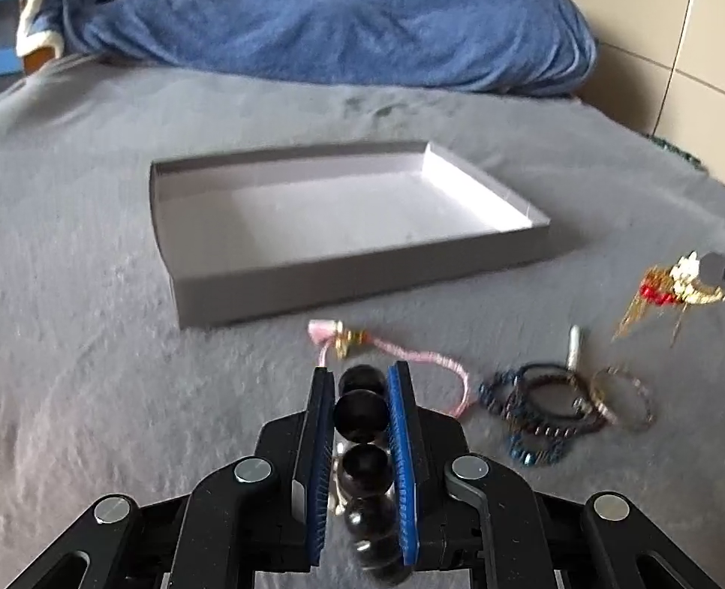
The grey fleece bed cover at pixel (25, 373) is how far from the camera in mm? -> 206 mm
If I'm looking through this camera, how far away is the small white tube at pixel (574, 347) in mm? -> 282 mm
Depth reading at the gold charm at pixel (344, 344) in mm? -> 262 mm
So how far is the gold charm at pixel (344, 344) from the small white tube at pixel (574, 347) in mm? -> 152 mm
How far away does the surface at (28, 353) sit from the point where this was shot in mm? -> 217 mm
How far from the camera would you say the surface at (345, 247) is in mm? -> 351 mm
